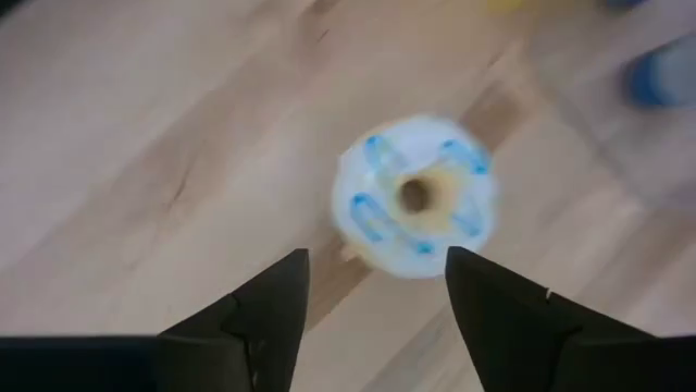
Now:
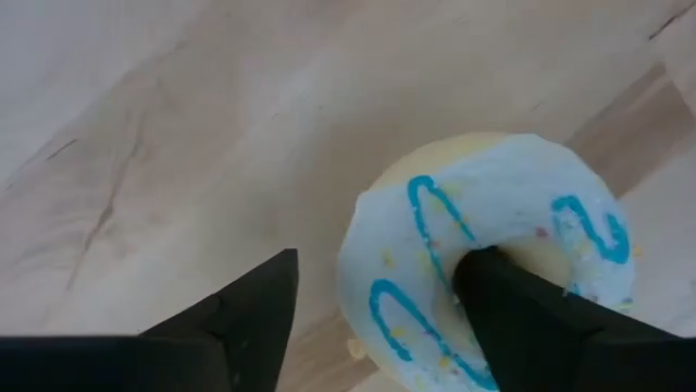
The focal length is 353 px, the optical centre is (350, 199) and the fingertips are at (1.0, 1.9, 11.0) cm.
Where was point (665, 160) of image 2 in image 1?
[511, 132]
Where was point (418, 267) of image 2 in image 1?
[378, 184]
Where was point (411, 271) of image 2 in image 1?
[375, 187]
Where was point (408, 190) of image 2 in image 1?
[367, 143]
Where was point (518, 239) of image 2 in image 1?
[429, 164]
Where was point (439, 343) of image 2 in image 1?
[397, 227]
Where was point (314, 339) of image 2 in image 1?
[321, 261]
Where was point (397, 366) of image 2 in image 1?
[373, 246]
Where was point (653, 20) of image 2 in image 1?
[486, 56]
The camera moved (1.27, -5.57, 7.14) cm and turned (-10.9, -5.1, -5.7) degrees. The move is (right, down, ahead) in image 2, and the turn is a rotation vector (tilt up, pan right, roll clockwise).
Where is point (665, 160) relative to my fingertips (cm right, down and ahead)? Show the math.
Match in image 1: (511, 132)
Lens distortion: small
Corrected for the turn = (511, 132) rotated by (10.9, 5.1, 5.7) degrees = (571, 74)
Parallax in x = 571 − 665 = -94 px
Pixels from centre = 571 − 350 = 221 px
Depth = (focal length × move right − pixels from centre × move ahead) / parallax = (353 × 1.27 − 221 × 7.14) / (-94) = (448.31 − 1577.94) / (-94) = -1129.63 / (-94) = 12.0 cm
Right of the camera ≈ 10.9 cm
Down from the camera ≈ -1.3 cm
Offset = (right, down, depth) − fingertips = (10.9, -1.3, 12.0) − (1.0, 1.9, 11.0) = (9.9, -3.2, 1.0) cm
Would the fingertips close on that exact spot? no
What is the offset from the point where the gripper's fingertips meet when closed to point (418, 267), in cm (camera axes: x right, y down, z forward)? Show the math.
Match in image 1: (378, 184)
Lens distortion: small
Corrected for the turn = (378, 184) rotated by (10.9, 5.1, 5.7) degrees = (416, 119)
Parallax in y = 119 − 267 = -148 px
Pixels from centre = 119 − 199 = -80 px
Depth = (focal length × move down − pixels from centre × move ahead) / parallax = (353 × (-5.57) − (-80) × 7.14) / (-148) = (-1966.21 − (-571.2)) / (-148) = -1395.01 / (-148) = 9.4 cm
Right of the camera = (x − centre x) × depth / focal length = (418 − 350) × 9.4 / 353 = 1.8 cm
Down from the camera = (y − centre y) × depth / focal length = (267 − 199) × 9.4 / 353 = 1.8 cm
Offset = (right, down, depth) − fingertips = (1.8, 1.8, 9.4) − (1.0, 1.9, 11.0) = (0.8, -0.1, -1.6) cm
Would the fingertips close on that exact spot? yes
